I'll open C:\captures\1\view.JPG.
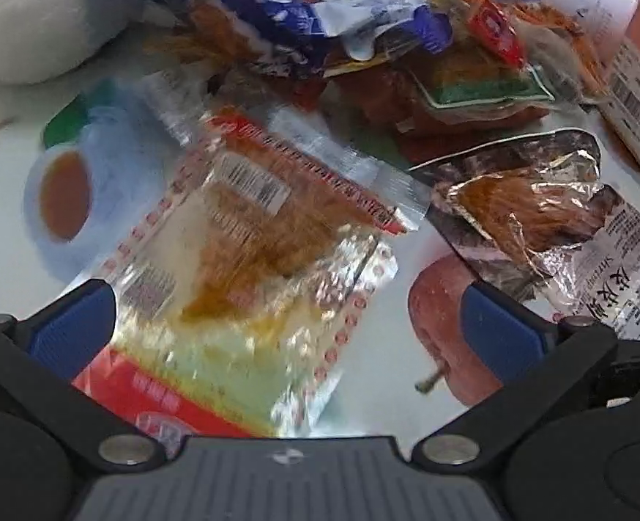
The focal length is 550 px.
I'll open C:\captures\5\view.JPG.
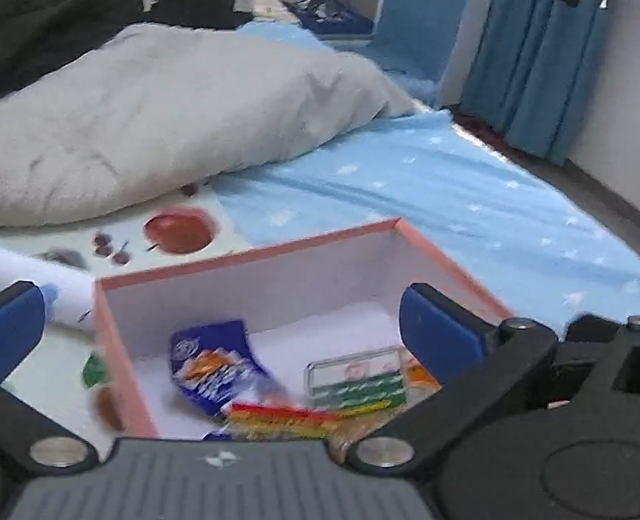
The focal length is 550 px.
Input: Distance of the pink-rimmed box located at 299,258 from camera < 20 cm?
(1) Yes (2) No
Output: 2
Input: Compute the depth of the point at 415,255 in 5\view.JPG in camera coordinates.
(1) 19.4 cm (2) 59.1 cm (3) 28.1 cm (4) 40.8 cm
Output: 2
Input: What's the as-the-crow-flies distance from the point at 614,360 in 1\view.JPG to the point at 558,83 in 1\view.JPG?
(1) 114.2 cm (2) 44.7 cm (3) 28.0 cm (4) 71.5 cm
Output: 3
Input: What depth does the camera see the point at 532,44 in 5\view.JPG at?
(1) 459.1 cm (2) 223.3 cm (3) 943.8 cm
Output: 2
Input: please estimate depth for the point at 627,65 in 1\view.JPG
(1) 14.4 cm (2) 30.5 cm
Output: 2
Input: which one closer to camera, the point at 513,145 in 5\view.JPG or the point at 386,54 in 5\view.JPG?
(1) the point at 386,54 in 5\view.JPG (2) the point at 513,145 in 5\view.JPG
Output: 1
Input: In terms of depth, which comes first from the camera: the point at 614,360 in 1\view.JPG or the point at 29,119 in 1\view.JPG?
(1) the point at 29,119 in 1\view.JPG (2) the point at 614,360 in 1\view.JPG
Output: 2
